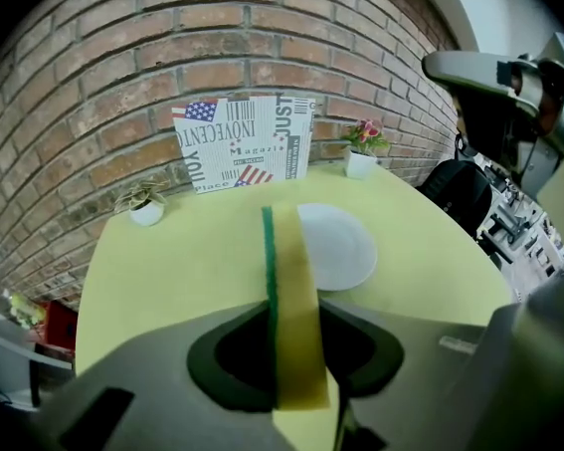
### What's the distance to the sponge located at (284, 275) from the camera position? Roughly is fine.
106 millimetres

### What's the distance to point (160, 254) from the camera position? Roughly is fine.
192 millimetres

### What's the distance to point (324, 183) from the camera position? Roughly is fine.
333 millimetres

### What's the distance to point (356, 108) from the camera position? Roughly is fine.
326 millimetres

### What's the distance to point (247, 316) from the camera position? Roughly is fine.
82 millimetres

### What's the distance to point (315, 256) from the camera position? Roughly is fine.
197 millimetres

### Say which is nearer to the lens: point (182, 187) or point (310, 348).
point (310, 348)

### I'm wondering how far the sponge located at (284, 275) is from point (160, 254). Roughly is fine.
206 millimetres

